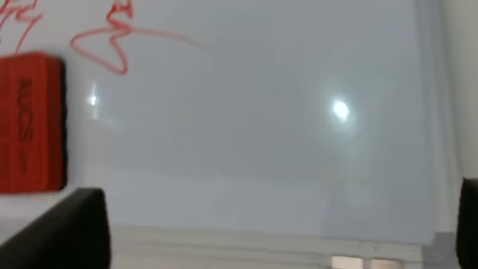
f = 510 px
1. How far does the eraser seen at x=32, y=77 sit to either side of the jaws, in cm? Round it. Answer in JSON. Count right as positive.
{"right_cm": -17}
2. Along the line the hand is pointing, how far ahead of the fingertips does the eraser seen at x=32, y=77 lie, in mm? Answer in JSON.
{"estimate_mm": 252}
